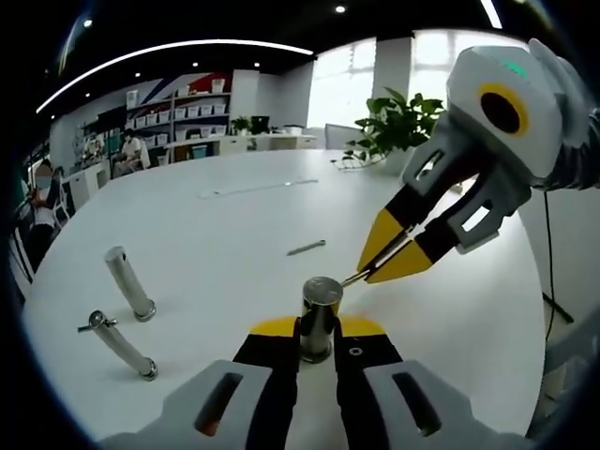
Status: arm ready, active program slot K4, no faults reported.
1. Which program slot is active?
The active program slot is K4.
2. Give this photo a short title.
Robot grippers handling metal pins
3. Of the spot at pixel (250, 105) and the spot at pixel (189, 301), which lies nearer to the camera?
The spot at pixel (189, 301).
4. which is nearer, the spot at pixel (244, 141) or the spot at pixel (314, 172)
The spot at pixel (314, 172).
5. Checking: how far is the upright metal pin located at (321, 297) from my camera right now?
About 0.093 m.
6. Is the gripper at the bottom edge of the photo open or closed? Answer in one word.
Closed
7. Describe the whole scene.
Two robot grippers with yellow fingertips work over a white table, one holding an upright metal cylinder and the other holding a thin metal piece beside it. Two more metal cylinders and a small loose metal piece lie or stand on the table. Behind it are a leafy green plant, shelves with containers, bright windows and some people in an office-like room.
